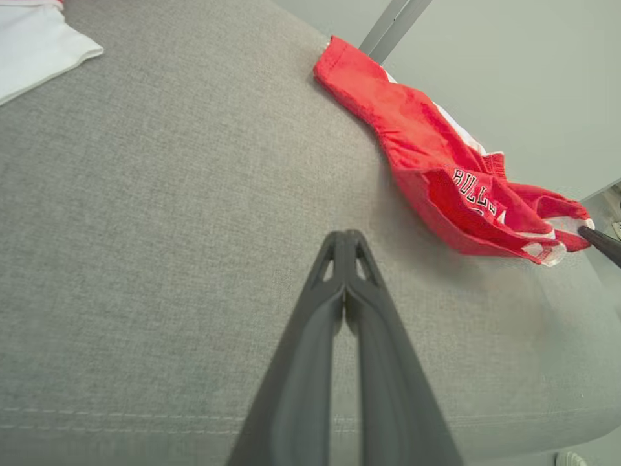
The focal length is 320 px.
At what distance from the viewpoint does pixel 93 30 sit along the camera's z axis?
0.698ft

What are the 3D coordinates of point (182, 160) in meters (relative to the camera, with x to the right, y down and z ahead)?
(-0.080, -0.045, 0.202)

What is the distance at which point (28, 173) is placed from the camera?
15.8 cm

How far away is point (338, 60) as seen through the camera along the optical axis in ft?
1.11

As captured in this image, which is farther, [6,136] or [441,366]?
[441,366]

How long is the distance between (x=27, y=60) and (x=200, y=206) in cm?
12.4

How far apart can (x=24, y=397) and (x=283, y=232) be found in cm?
14.8

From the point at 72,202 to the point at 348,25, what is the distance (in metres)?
0.73

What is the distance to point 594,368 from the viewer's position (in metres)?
0.38

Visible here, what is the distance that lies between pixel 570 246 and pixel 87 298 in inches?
16.69

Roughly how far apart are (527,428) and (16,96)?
0.47 meters

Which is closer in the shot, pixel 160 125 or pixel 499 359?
pixel 160 125

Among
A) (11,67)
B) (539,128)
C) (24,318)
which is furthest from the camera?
(539,128)

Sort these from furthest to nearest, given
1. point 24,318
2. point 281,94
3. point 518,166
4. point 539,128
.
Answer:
point 518,166 → point 539,128 → point 281,94 → point 24,318

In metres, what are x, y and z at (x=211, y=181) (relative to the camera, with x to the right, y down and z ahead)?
(-0.063, -0.033, 0.206)

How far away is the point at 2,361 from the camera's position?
0.14 metres

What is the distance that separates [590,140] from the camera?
923 millimetres

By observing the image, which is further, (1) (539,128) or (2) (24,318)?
(1) (539,128)

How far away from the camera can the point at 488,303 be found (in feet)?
0.99

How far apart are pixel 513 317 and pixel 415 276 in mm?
144

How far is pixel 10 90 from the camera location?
16.5cm

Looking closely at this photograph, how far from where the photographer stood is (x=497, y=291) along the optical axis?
31.6cm

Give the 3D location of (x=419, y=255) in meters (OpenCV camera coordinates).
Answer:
(0.098, 0.020, 0.277)
